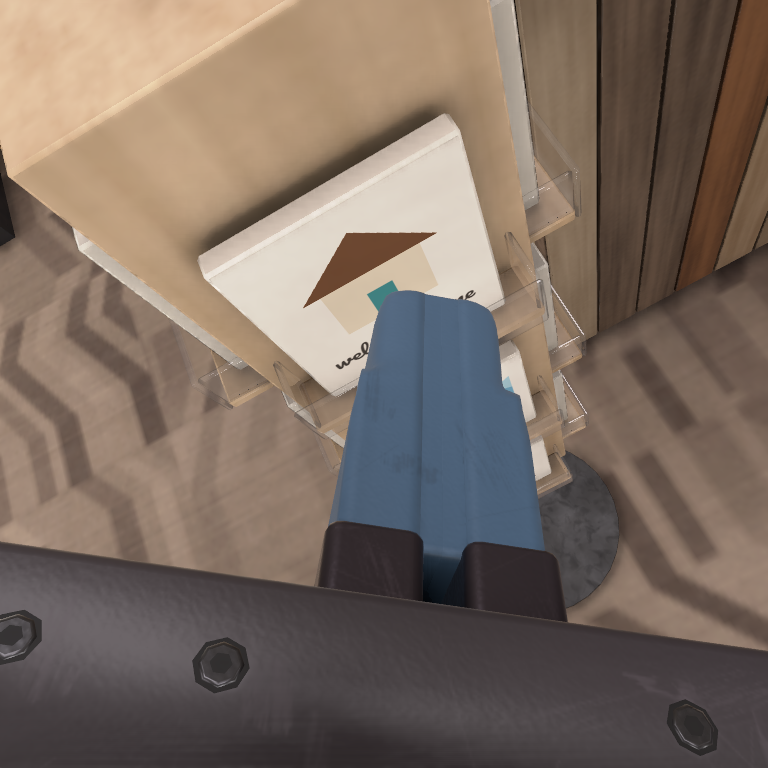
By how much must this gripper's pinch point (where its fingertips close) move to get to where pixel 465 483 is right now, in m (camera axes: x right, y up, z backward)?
(0.004, -0.015, 0.043)

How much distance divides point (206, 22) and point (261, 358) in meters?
0.175

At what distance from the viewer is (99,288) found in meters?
2.165

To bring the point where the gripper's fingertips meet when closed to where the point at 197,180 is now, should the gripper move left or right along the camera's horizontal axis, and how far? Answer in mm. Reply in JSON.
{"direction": "left", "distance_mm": 72}

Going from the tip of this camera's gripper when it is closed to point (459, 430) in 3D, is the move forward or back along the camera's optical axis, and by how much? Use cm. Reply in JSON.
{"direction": "back", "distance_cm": 3.6}

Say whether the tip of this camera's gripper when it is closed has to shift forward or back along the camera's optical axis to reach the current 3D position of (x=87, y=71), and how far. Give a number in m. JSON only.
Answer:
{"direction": "forward", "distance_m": 0.082}

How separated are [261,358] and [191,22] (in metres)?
0.173

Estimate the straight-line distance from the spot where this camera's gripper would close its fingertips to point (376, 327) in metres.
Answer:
0.022

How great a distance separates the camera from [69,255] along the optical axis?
225.2 centimetres

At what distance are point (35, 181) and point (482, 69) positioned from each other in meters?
0.158

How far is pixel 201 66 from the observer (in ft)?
0.668

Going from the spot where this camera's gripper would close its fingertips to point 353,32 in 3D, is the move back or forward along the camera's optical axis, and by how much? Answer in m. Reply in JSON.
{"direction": "forward", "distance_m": 0.084}

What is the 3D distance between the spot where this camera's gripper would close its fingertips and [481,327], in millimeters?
22

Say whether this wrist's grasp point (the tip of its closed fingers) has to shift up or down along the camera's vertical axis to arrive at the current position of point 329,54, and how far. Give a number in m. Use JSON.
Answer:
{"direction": "up", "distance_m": 0.103}

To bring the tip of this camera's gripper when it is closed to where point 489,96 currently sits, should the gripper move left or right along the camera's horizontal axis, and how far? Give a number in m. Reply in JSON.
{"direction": "right", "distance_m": 0.034}

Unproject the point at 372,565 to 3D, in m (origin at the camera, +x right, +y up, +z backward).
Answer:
(-0.001, -0.020, -0.075)

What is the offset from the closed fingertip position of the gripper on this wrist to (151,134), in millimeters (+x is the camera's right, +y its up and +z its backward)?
(-80, 77, -85)

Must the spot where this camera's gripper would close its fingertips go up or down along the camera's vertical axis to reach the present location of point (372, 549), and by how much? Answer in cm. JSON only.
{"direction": "down", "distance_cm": 2.1}

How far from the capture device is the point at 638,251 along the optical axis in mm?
1357

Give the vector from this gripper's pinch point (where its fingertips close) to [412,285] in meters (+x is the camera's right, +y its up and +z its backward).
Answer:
(0.007, 0.043, -0.184)
